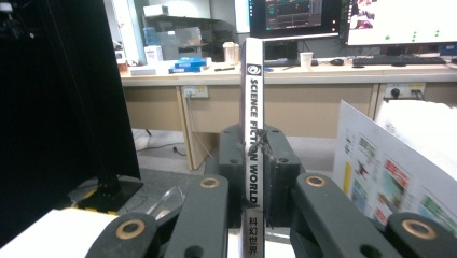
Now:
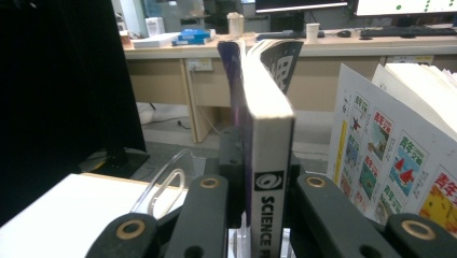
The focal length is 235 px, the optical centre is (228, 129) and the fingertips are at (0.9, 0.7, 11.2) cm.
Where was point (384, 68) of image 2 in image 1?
[387, 105]
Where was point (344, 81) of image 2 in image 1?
[345, 119]
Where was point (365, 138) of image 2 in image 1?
[375, 187]
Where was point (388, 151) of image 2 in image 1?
[404, 207]
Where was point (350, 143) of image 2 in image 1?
[356, 189]
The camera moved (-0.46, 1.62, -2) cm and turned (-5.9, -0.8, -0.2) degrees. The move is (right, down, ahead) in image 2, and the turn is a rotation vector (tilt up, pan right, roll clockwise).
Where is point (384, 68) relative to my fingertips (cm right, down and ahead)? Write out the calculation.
Match in image 1: (387, 105)
Lens distortion: small, but the shift is too small to rely on once the turn is undone
Depth ≈ 20.1 cm
Right of the camera ≈ 13.5 cm
Down from the camera ≈ -5.3 cm
From the fingertips = (right, down, depth) − fingertips = (13.5, -5.3, 20.1) − (0.9, 0.7, 11.2) = (12.6, -6.0, 8.9) cm
Would closing now pinch that exact spot? no
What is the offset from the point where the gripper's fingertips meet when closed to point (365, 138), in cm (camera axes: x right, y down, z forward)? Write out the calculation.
Match in image 1: (375, 187)
Lens distortion: small
Without the rotation = (375, 187) rotated by (5.9, 0.8, 0.2) degrees = (376, 163)
Disparity in y = 163 − 138 = 25 px
Pixels from centre = 163 − 129 = 34 px
Depth = (focal length × move down − pixels from centre × move ahead) ÷ disparity = (235 × 1.62 − 34 × (-2)) ÷ 25 = (380.7 − (-68)) ÷ 25 = 448.7 ÷ 25 = 17.9 cm
Right of the camera = (x − centre x) × depth ÷ focal length = (365 − 228) × 17.9 ÷ 235 = 10.4 cm
Down from the camera = (y − centre y) × depth ÷ focal length = (138 − 129) × 17.9 ÷ 235 = 0.7 cm
From the fingertips = (right, down, depth) − fingertips = (10.4, 0.7, 17.9) − (0.9, 0.7, 11.2) = (9.5, 0.0, 6.7) cm
Would closing now pinch that exact spot? no
